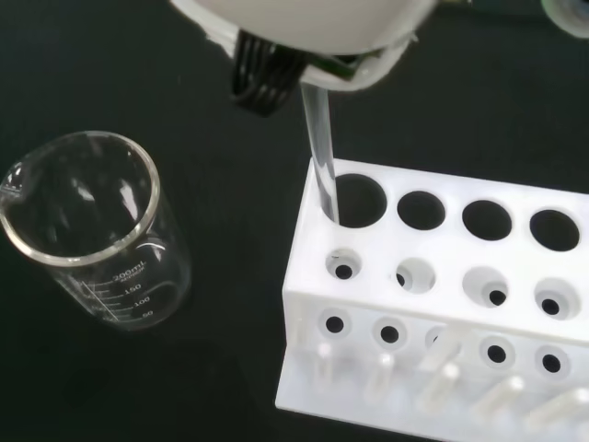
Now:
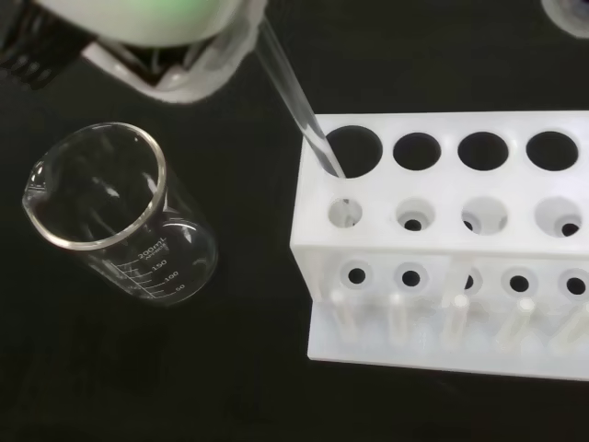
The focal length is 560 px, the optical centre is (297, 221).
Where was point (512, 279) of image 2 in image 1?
[489, 348]
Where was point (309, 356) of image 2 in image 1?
[276, 405]
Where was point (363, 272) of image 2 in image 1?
[341, 321]
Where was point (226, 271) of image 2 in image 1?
[198, 301]
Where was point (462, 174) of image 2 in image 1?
[465, 240]
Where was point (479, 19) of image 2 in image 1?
[479, 83]
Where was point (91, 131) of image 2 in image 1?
[84, 137]
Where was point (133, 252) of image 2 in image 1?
[106, 272]
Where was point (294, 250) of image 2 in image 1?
[285, 294]
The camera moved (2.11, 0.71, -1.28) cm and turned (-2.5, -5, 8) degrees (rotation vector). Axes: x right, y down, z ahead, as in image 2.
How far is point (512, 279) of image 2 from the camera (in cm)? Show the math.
In image 1: (489, 348)
Lens distortion: small
With the camera's turn undone = (489, 348) rotated by (2.5, 5, -8) degrees = (558, 295)
Parallax in x = 558 - 512 = 46 px
Pixels from centre = 558 - 297 = 261 px
Depth = (focal length * move right - pixels from centre * move ahead) / parallax = (560 * 2.11 - 261 * (-1.28)) / 46 = (1181.6 - (-334.08)) / 46 = 1515.68 / 46 = 32.9 cm
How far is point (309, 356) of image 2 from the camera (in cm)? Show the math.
In image 1: (276, 405)
Lens distortion: small
With the camera's turn undone = (276, 405) rotated by (2.5, 5, -8) degrees = (349, 377)
Parallax in x = 349 - 309 = 40 px
Pixels from centre = 349 - 297 = 52 px
Depth = (focal length * move right - pixels from centre * move ahead) / parallax = (560 * 2.11 - 52 * (-1.28)) / 40 = (1181.6 - (-66.56)) / 40 = 1248.16 / 40 = 31.2 cm
